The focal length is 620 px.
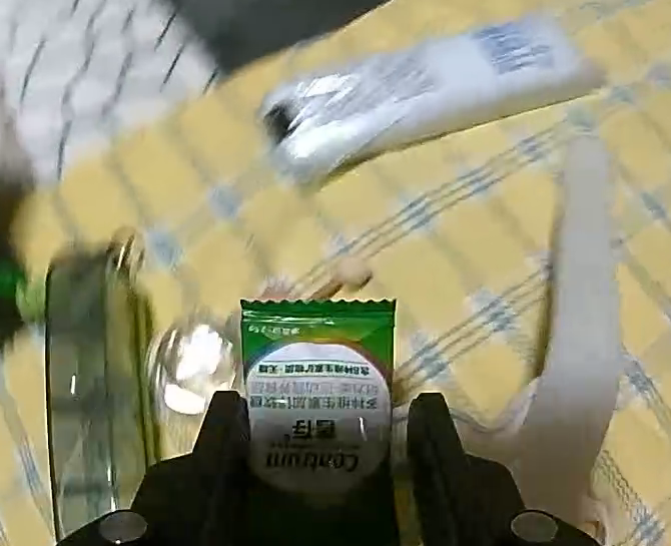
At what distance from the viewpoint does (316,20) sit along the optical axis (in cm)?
28.3

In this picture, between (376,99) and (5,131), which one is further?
(5,131)

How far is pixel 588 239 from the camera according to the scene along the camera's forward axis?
0.23 metres

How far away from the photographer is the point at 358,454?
0.379 feet

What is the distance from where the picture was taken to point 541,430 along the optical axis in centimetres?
19.8

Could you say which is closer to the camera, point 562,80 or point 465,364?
point 465,364

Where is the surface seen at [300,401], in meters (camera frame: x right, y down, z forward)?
(-0.007, 0.025, 0.119)

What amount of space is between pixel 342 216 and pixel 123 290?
85 millimetres

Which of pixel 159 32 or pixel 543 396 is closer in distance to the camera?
pixel 543 396

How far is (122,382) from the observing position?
19.0 cm

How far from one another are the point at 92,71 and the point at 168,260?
0.12 m

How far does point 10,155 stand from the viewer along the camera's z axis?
26.4cm

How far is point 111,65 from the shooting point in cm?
28.2

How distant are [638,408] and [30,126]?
0.953 ft

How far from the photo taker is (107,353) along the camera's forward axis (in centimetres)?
19.0

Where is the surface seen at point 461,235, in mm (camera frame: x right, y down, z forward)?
(47, -14, 229)

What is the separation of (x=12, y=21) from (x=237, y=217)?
207mm
